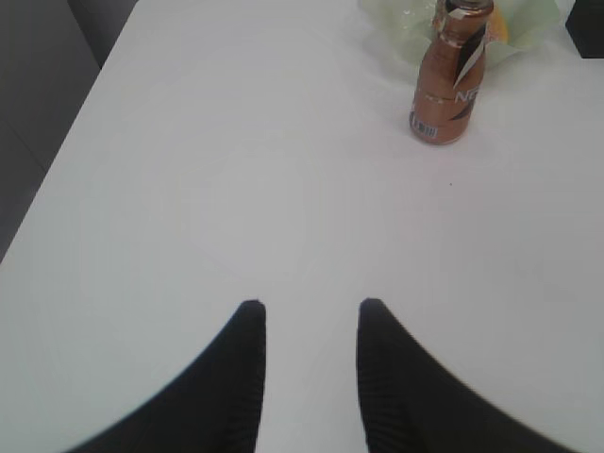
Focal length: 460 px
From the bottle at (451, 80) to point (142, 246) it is 12.4 in.
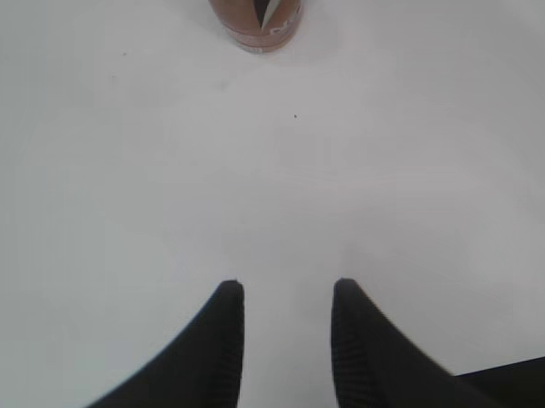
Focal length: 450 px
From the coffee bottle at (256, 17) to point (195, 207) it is 6.3 in.
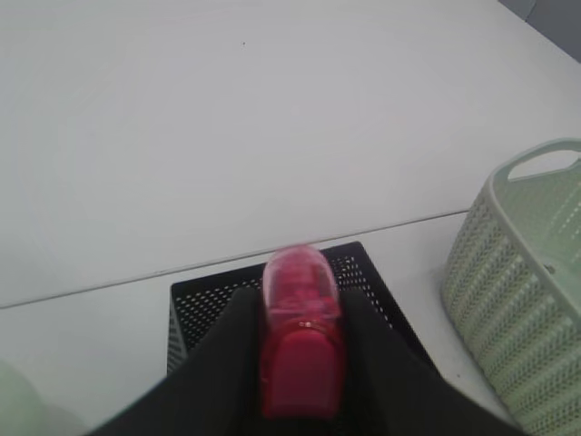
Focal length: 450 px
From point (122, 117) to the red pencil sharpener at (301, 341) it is 12.2 in.
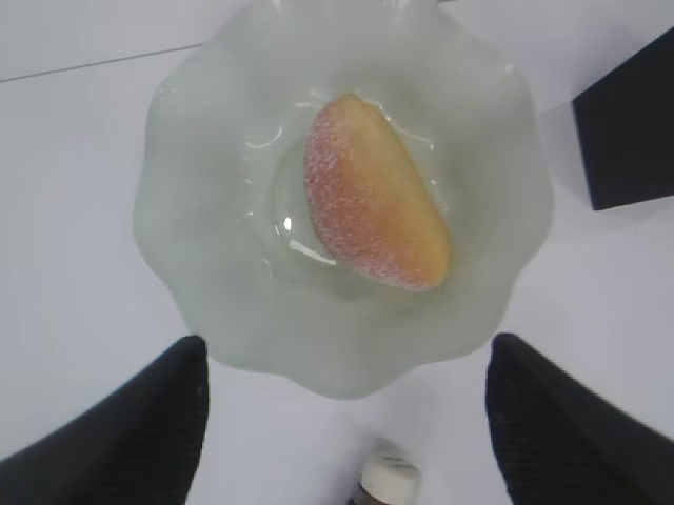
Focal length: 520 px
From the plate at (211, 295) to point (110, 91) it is 6.1 in.
